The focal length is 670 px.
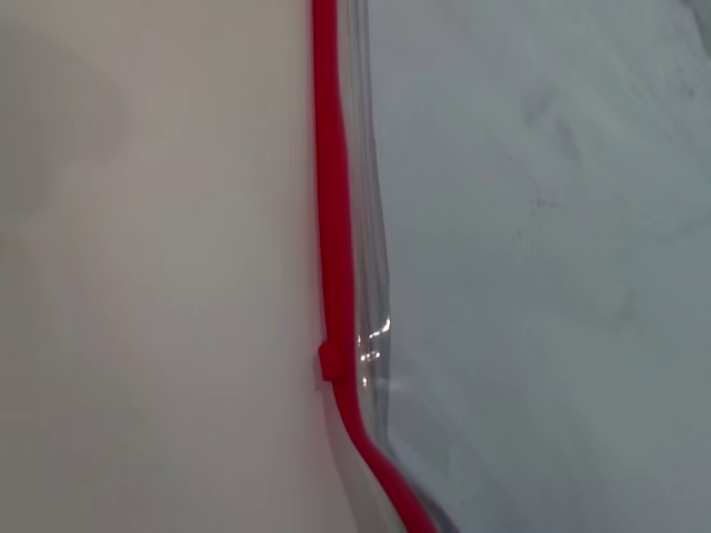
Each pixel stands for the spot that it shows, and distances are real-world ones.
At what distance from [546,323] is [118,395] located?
14.6cm

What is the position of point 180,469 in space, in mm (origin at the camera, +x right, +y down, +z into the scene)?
(-45, 50, 167)

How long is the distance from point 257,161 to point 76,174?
0.05 metres

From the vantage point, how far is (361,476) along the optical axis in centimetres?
18.8

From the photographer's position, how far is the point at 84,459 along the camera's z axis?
158 millimetres

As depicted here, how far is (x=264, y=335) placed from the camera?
18.9cm

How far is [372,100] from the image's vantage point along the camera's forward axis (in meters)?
0.24

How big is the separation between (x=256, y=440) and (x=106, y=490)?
0.04 meters

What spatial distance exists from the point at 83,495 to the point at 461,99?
0.613 feet

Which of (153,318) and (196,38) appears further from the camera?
(196,38)

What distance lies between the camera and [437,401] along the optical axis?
208 mm

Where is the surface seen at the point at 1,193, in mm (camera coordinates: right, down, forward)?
(-90, -19, 170)

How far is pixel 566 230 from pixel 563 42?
9.7 cm

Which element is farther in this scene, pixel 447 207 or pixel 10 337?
pixel 447 207

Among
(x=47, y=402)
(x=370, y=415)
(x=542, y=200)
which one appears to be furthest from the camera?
(x=542, y=200)

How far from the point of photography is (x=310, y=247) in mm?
206

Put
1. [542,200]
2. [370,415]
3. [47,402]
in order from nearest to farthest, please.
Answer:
1. [47,402]
2. [370,415]
3. [542,200]

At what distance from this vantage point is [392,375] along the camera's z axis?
20.4 cm

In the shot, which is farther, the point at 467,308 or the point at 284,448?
the point at 467,308

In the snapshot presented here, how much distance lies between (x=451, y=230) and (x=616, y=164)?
3.92 inches

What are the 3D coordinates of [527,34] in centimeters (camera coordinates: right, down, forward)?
(7.1, -10.1, 29.3)

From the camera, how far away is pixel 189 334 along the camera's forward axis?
0.18m

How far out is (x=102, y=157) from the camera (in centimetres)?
18.6
